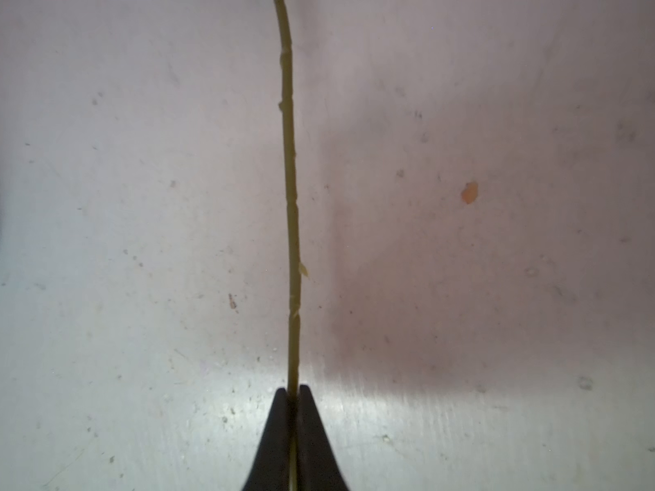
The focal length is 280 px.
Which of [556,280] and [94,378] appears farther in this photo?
[94,378]

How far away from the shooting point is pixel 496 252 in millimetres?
116

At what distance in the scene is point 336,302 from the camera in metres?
0.122

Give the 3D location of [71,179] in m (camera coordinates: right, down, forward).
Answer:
(-0.140, -0.034, 0.131)

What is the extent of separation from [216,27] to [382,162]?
97 millimetres

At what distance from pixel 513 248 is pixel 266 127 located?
11.0 cm

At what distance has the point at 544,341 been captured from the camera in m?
0.116

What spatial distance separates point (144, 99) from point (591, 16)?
18.3cm

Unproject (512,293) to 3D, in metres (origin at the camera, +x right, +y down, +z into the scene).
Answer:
(0.069, 0.017, 0.116)

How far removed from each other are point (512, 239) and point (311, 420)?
96mm

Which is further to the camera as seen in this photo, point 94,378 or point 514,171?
point 94,378

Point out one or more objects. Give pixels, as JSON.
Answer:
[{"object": "long thin stem", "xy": [292, 191]}]

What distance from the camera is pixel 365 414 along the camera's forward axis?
12.2 centimetres

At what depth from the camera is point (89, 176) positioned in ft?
0.427

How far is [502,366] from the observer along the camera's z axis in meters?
0.117

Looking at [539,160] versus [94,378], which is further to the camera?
[94,378]

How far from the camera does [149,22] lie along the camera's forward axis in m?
0.124

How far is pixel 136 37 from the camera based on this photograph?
0.125 metres
